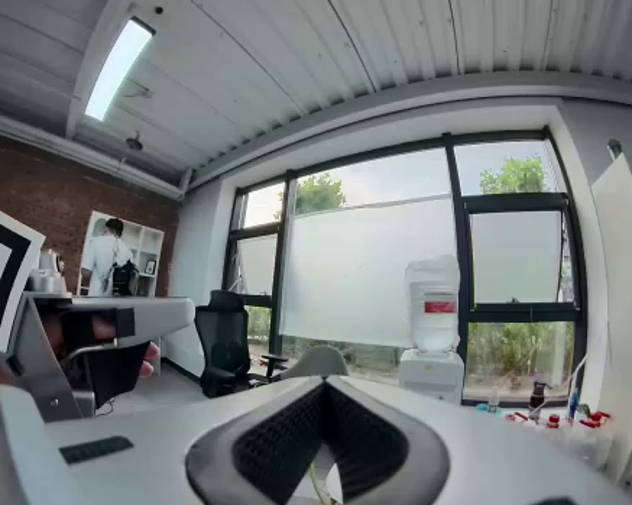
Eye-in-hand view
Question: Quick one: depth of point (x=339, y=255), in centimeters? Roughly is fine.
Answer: Estimated at 195 cm.

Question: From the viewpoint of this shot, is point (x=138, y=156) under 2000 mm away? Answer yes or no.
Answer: No

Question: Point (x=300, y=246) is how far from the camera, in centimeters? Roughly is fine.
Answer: Point (x=300, y=246) sits about 220 cm away.

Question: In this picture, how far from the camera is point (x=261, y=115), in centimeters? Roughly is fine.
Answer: Somewhere near 199 cm.

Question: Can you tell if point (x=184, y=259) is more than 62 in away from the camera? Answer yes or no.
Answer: Yes

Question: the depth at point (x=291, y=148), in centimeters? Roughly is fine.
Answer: 212 cm.

